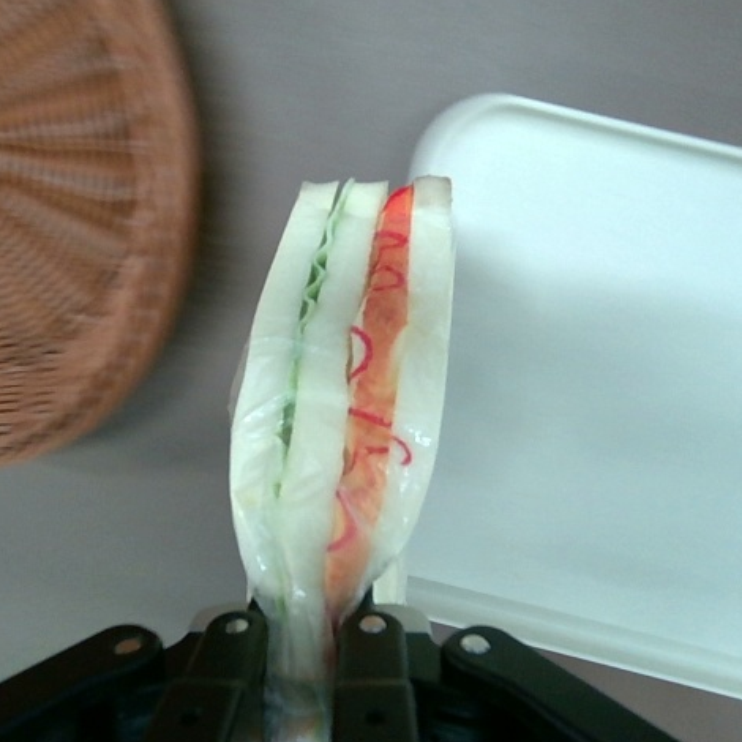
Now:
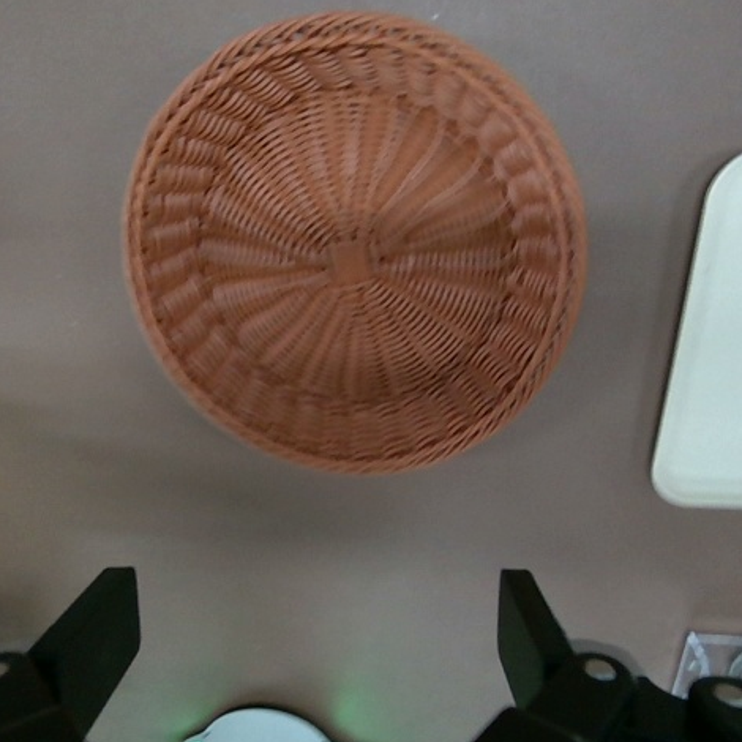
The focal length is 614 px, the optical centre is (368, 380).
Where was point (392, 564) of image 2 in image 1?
[2, 598]
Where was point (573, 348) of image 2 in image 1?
hidden
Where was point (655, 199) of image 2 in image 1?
[358, 148]
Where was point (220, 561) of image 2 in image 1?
out of view
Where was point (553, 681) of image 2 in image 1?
on the gripper
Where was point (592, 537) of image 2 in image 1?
hidden
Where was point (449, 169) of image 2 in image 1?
[46, 26]
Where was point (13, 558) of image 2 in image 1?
out of view
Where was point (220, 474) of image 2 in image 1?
out of view
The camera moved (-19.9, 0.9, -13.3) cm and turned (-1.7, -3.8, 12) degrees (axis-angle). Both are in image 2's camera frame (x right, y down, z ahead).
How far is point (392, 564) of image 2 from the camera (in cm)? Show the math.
Same point in image 1: (2, 598)
Lens distortion: small
Without the rotation = (2, 598) rotated by (1.7, 3.8, -12) degrees = (107, 635)
Disparity in x = 107 - 392 = -285 px
Pixels from centre = 107 - 368 = -261 px
Depth = (focal length · move right - pixels from centre · move ahead) / disparity = (614 · (-19.9) - (-261) · (-13.3)) / (-285) = (-12218.6 - 3471.3) / (-285) = -15689.9 / (-285) = 55.1 cm
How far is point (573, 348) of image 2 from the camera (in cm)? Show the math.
Same point in image 1: hidden, so can't triangulate
Estimated depth ≈ 44.9 cm
